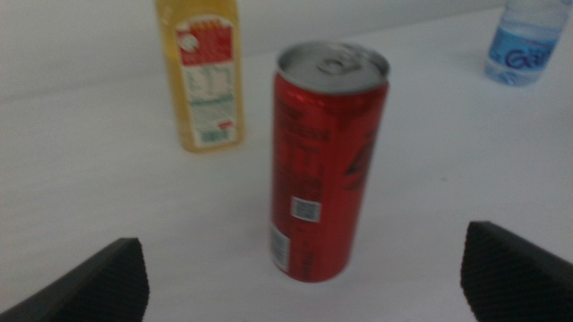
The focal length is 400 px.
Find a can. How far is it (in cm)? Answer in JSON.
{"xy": [331, 76], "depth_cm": 18.8}
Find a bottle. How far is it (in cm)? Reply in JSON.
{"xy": [534, 18], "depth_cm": 42.3}
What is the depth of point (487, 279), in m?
0.104
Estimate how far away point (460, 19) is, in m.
0.620
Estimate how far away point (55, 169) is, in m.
0.361
